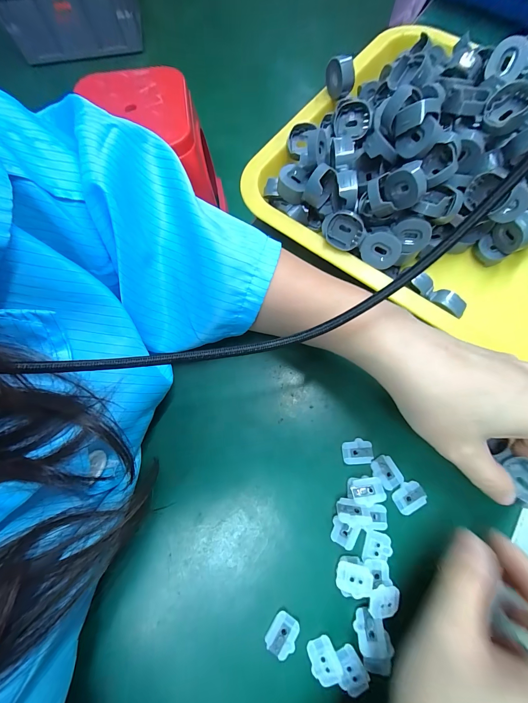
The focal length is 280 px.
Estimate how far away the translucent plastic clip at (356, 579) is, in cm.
18.0
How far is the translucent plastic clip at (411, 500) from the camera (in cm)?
19.6
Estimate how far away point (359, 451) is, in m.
0.203
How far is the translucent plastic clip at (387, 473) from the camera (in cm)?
20.1
